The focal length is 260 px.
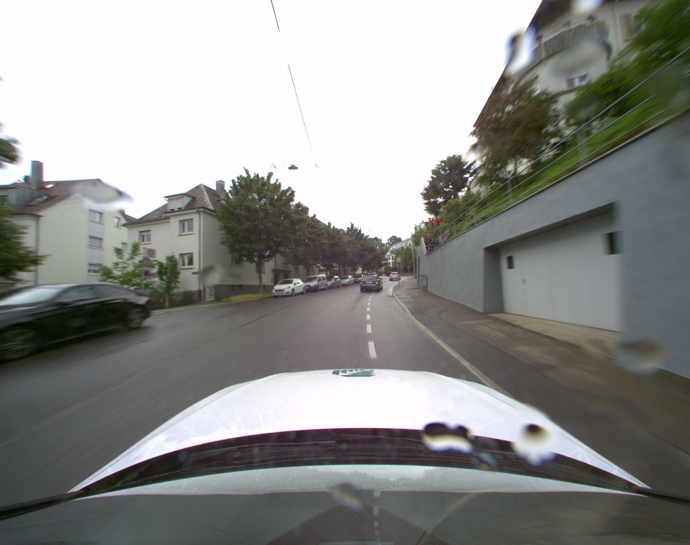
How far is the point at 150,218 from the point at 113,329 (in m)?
21.7

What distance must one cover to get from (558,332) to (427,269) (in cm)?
1365

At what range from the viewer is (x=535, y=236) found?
691 centimetres

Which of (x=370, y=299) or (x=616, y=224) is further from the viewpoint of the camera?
(x=370, y=299)

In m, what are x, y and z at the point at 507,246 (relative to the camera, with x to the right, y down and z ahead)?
(5.06, -0.79, 8.27)

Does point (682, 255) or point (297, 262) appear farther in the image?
point (297, 262)

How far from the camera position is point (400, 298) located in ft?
46.7

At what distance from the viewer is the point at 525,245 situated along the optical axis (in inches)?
290

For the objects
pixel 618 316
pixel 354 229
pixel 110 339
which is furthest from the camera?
pixel 354 229

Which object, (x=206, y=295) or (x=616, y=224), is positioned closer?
(x=616, y=224)

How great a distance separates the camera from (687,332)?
320 cm

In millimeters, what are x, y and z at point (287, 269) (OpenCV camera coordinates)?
(-8148, -138, 33741)

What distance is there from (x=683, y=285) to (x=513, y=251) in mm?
4864

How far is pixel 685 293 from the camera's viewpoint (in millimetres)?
3225

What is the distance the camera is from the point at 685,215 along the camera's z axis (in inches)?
128

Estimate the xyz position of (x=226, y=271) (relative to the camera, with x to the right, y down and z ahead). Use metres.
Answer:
(-11.06, 0.01, 23.08)

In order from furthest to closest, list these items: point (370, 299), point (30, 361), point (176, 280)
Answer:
point (176, 280)
point (370, 299)
point (30, 361)

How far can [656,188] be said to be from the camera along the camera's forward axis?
3590mm

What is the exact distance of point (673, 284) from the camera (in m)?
3.36

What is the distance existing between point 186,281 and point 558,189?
930 inches

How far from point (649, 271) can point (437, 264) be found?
470 inches

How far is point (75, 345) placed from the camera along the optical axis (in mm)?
5793

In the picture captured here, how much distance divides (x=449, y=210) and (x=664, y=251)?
1419cm
